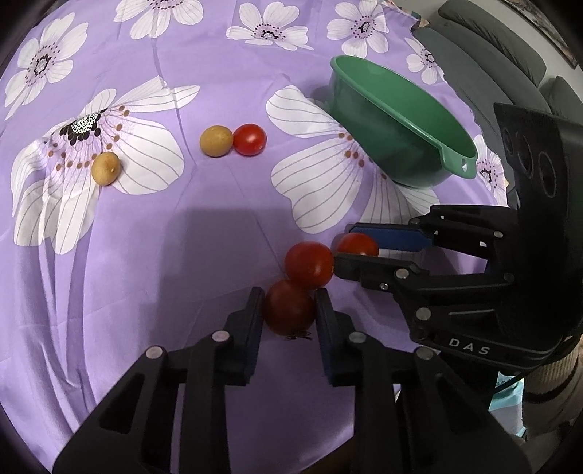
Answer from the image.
i need the depth for point x=333, y=299
[A] 13cm
[B] 23cm
A
i need the depth for point x=130, y=309
[A] 6cm
[B] 10cm
[C] 17cm
B
i need the depth for point x=228, y=392
[A] 5cm
[B] 9cm
B
i need the depth for point x=393, y=218
[A] 7cm
[B] 34cm
[C] 16cm
C
i need the depth for point x=352, y=214
[A] 26cm
[B] 17cm
B
